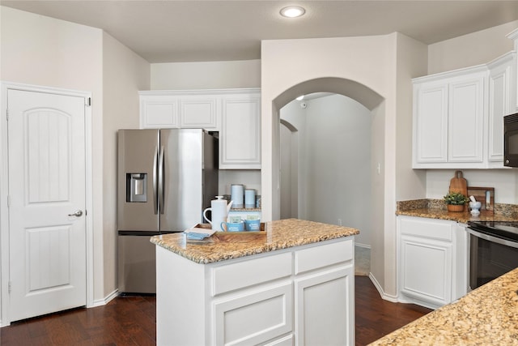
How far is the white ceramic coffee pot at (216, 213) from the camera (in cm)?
216.0
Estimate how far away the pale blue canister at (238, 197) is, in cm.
426.2
